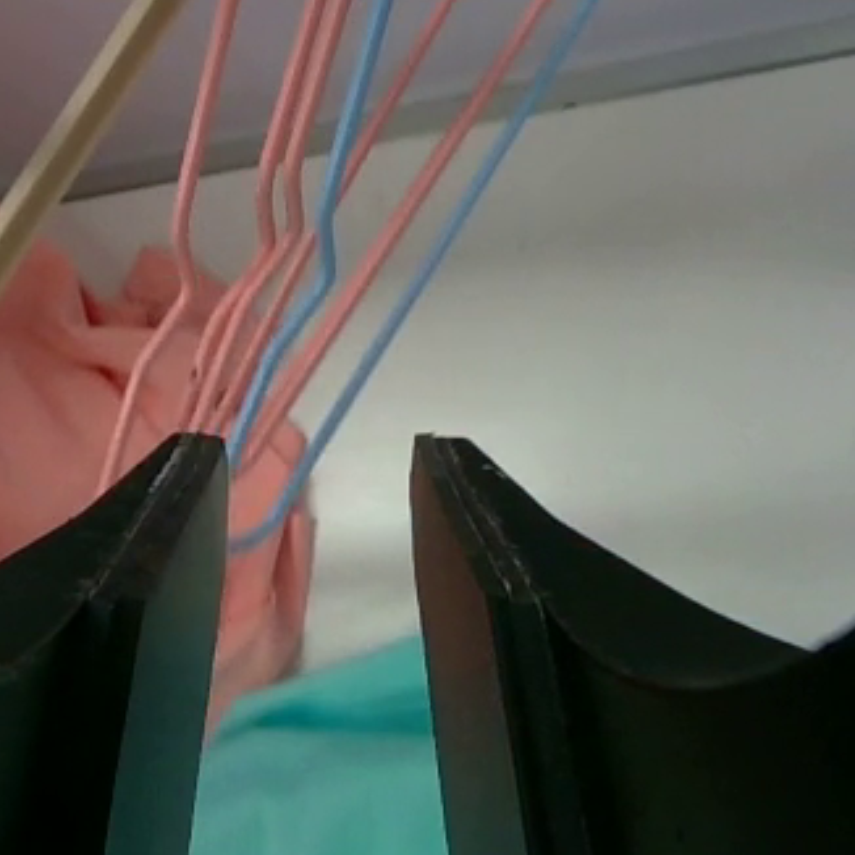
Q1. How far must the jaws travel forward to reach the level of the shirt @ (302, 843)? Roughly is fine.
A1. Roughly 4 centimeters.

